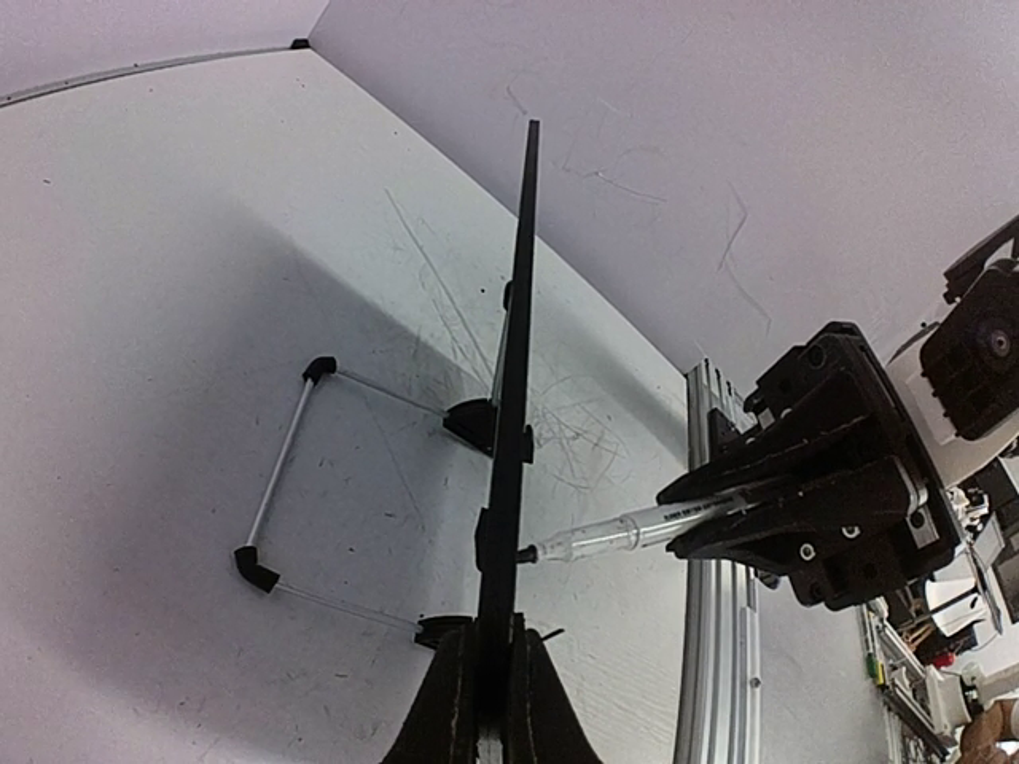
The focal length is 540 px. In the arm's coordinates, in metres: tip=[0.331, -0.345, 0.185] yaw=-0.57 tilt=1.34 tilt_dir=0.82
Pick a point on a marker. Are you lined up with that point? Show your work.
Marker: pixel (648, 526)
Spot straight below the gripper: (258, 728)
Error right in the picture ≈ 0.046 m
Error up in the picture ≈ 0.040 m
Picture right, in the arm's axes = (cos(yaw), sin(yaw)) = (cos(-0.57), sin(-0.57)) = (0.842, -0.540)
Picture up, in the arm's axes = (-sin(yaw), cos(yaw)) = (0.540, 0.842)
Move = error right × picture right + error up × picture up = 0.046 × (0.842, -0.540) + 0.040 × (0.540, 0.842) = (0.060, 0.009) m
New position = tip + move = (0.331, -0.345) + (0.060, 0.009) = (0.391, -0.336) m
Distance to move = √(0.060² + 0.009²) = 0.061 m
Lined up (within 0.02 m)? 0.061 ≥ 0.02, so no
